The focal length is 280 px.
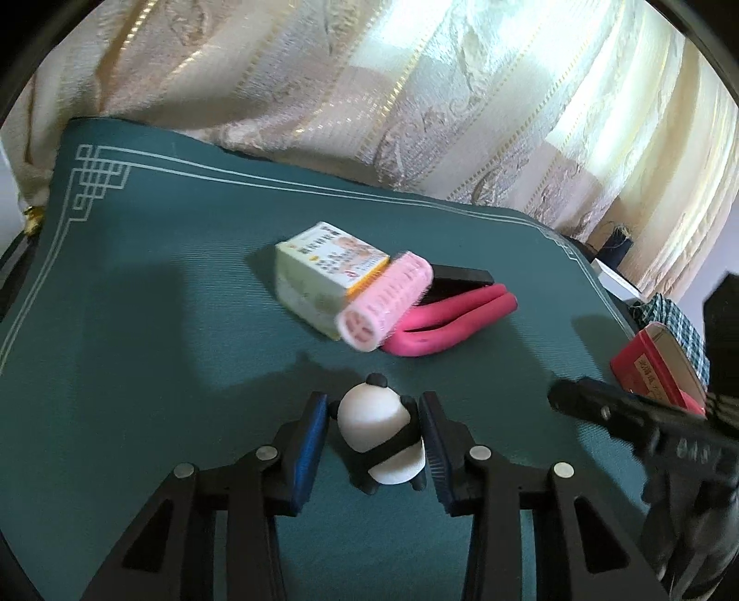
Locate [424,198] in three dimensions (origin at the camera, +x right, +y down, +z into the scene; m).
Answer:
(0.072, -0.176, 0.363)

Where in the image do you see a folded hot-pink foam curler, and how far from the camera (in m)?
(455, 326), 0.186 m

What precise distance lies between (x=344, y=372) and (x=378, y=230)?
0.548ft

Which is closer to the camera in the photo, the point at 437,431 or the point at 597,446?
the point at 437,431

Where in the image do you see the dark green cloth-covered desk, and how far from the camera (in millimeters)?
(139, 324), 138 millimeters

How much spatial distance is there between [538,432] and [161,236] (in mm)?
336

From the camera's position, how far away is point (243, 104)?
0.197 meters

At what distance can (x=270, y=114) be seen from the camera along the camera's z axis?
0.227 meters

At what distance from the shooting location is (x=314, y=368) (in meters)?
0.156

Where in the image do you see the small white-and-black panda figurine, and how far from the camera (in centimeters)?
(380, 439), 10.5 centimeters

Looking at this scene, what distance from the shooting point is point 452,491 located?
0.066m

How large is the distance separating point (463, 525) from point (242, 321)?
0.564ft

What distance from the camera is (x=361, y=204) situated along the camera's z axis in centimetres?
30.5

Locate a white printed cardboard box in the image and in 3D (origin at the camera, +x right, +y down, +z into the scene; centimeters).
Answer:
(330, 273), at (-2.2, -2.7, 14.5)

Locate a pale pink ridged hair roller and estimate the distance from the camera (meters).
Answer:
(384, 303), 0.141 meters

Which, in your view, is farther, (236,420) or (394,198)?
(394,198)

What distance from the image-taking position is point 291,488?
0.216 feet

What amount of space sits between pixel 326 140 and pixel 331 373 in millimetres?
246

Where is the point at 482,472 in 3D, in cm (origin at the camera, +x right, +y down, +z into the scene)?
(3.1, 4.1, 6.8)

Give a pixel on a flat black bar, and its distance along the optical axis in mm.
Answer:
(462,278), 207 mm

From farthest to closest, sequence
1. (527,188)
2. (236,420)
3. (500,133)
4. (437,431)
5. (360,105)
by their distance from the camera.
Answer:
(527,188) → (500,133) → (360,105) → (236,420) → (437,431)

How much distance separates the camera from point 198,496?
0.187 feet

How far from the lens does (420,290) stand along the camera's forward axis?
0.168m
